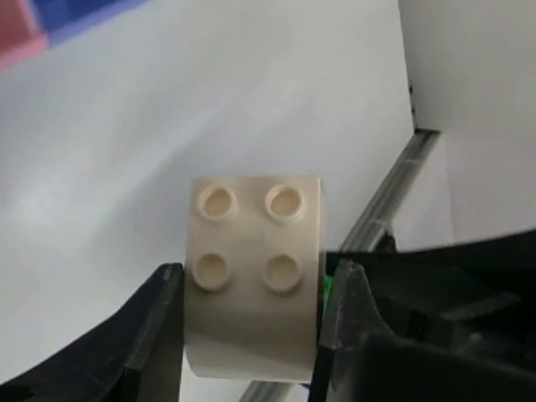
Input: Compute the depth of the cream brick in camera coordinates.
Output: 139mm
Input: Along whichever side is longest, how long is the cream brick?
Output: 48mm
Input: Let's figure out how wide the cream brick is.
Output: 29mm
